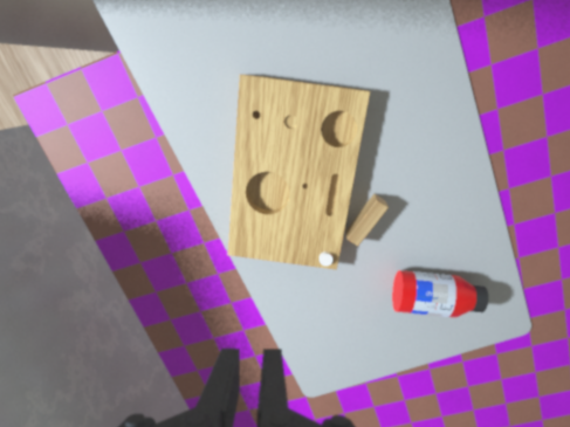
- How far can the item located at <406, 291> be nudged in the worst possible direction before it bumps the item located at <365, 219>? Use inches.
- 2 inches
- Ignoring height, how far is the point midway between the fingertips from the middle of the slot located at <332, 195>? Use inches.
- 2 inches
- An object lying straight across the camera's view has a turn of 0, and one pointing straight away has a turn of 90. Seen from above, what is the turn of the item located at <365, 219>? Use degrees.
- 58°
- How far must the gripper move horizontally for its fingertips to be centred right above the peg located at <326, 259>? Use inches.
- 4 inches
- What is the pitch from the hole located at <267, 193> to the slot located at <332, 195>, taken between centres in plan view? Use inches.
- 3 inches
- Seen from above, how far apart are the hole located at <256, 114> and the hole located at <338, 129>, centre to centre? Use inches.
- 3 inches
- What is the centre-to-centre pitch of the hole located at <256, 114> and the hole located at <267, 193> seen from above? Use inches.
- 3 inches
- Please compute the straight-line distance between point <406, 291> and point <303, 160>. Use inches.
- 7 inches
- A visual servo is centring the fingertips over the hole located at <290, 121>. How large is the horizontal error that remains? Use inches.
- 2 inches
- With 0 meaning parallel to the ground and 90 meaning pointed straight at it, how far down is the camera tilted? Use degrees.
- 71°
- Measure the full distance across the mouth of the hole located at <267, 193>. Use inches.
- 2 inches
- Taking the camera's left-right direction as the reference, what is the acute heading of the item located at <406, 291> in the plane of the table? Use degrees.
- 4°
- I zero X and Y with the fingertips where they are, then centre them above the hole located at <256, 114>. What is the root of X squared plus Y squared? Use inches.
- 3 inches
